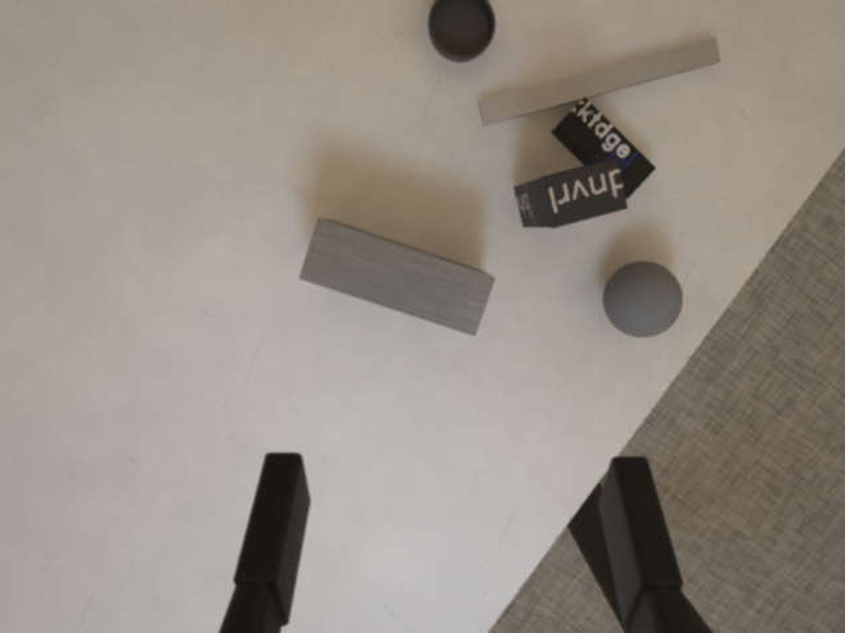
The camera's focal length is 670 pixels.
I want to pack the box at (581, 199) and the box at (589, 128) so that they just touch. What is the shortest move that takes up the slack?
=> 7 millimeters
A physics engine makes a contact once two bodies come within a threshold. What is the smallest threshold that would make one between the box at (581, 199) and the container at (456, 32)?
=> 66 millimeters
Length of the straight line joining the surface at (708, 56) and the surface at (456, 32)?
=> 131 millimeters
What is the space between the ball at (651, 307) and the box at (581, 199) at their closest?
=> 34 millimeters
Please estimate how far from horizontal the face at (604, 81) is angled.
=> 0°
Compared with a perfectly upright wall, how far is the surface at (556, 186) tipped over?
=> 89°
